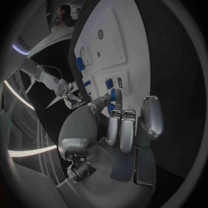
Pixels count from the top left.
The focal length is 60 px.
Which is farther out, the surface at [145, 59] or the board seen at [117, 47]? board seen at [117, 47]
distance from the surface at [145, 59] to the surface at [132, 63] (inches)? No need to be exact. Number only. 1
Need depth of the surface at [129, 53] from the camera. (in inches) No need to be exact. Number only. 4
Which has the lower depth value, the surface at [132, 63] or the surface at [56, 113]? surface at [132, 63]
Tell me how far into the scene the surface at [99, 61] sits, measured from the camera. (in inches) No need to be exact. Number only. 6
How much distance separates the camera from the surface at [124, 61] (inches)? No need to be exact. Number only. 4
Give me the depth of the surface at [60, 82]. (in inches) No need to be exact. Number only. 12
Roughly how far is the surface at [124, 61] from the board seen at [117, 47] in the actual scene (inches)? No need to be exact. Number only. 1
